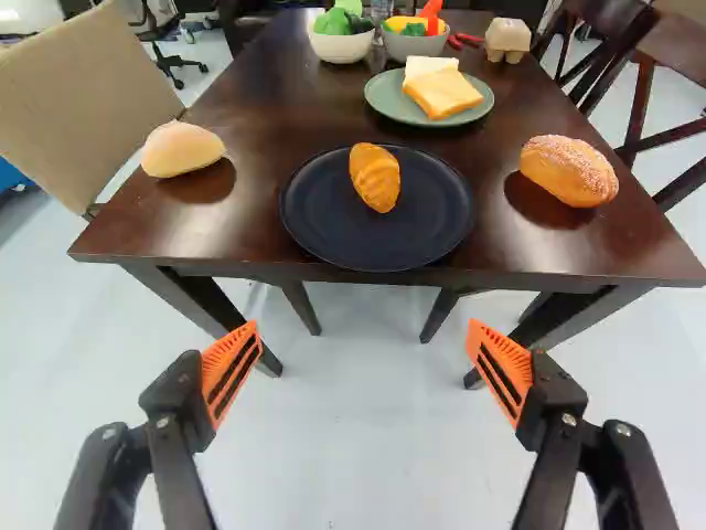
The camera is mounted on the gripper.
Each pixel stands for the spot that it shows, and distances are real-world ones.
Question: How much is the distance from the spot at pixel [493, 304] to the spot at pixel [267, 92]? Reply in plain English.
Answer: Just about 101.3 centimetres.

Question: Check if the spot at pixel [457, 315] is closer to camera than the spot at pixel [313, 99].
Answer: no

Question: What margin of depth does the spot at pixel [238, 80] have over the spot at pixel [255, 172]? Reply in plain English.
Answer: Approximately 19.8 centimetres.

Question: the spot at pixel [157, 38] vs the spot at pixel [267, 92], which is further away
Reply in plain English.
Answer: The spot at pixel [157, 38], by depth.

Question: Distance of the spot at pixel [313, 99] relative to the spot at pixel [457, 315]? Reply in plain English.
Answer: roughly 86.1 centimetres

